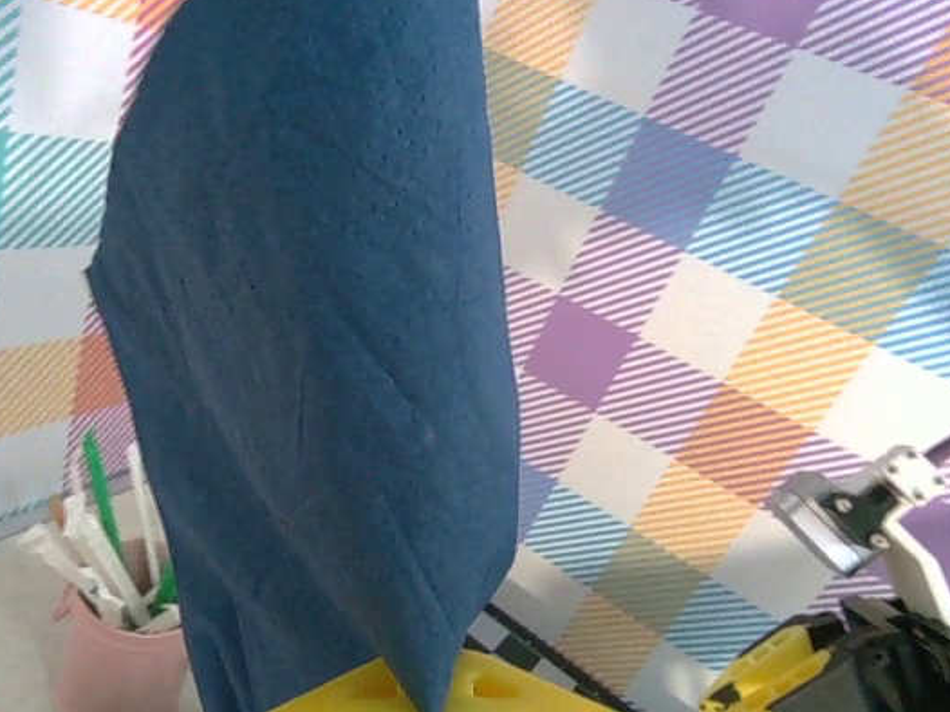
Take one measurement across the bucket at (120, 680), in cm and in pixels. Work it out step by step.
True size ≈ 9.0 cm
Edge pixels: (62, 656), (179, 701)
Size in pixels = sqrt((179 - 62)^2 + (701 - 656)^2) = 125 px
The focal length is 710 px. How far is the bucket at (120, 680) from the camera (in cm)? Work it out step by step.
Depth = focal length * true size / size in pixels = 710 * 9.0 / 125 = 51.1 cm
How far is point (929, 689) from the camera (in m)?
0.260
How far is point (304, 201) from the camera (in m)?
0.074
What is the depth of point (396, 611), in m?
0.077
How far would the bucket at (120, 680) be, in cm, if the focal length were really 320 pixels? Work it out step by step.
Depth = focal length * true size / size in pixels = 320 * 9.0 / 125 = 23.0 cm
